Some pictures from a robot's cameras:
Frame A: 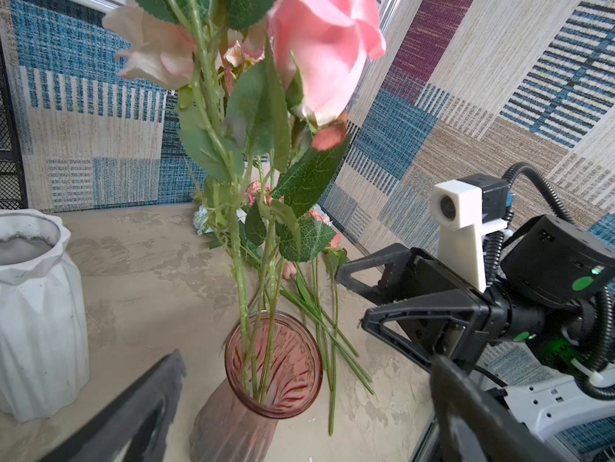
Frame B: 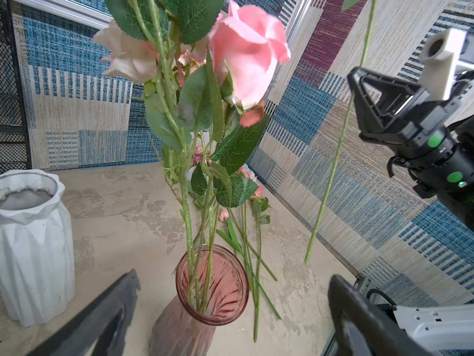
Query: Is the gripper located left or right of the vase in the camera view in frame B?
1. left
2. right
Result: 2
